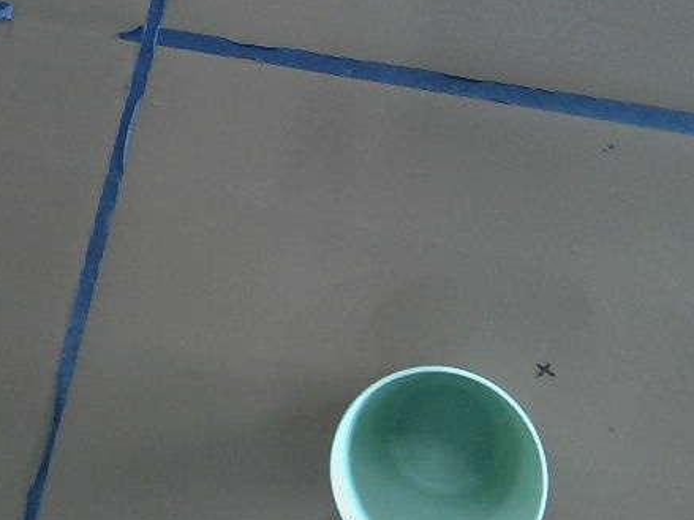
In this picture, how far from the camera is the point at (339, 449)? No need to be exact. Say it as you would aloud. twenty-eight centimetres
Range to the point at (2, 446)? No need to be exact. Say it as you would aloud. thirty-nine centimetres
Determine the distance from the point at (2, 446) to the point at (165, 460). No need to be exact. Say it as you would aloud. ten centimetres
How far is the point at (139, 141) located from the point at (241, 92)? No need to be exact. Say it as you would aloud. six centimetres
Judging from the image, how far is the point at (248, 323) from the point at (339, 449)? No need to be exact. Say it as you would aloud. eleven centimetres
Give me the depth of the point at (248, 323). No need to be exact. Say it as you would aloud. thirty-seven centimetres
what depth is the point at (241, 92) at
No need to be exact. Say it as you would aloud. thirty-eight centimetres
